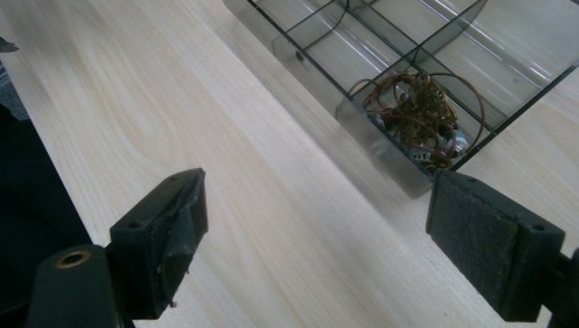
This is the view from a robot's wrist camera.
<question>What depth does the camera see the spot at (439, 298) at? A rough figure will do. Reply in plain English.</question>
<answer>The depth is 15 cm.</answer>
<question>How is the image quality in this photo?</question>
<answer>The photo is a little soft and grainy, but the main things are still easy to make out.</answer>
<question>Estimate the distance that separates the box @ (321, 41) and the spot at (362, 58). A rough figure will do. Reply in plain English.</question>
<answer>Best guess: 3 cm.</answer>
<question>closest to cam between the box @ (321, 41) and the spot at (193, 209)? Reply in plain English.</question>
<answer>The spot at (193, 209) is the nearer one.</answer>
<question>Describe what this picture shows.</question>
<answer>Two dark gripper fingers reach over a pale wood-grain surface, with a see-through divided tray at the top right holding a tangle of gold and reddish stringy items.</answer>
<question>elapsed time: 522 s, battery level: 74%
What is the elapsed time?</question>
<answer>522 s</answer>
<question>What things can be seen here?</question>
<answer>Gripper fingers, wood-grain tabletop, divided clear tray, tangled cords</answer>
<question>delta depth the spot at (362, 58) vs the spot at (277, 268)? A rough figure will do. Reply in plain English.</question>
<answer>Roughly 4 cm.</answer>
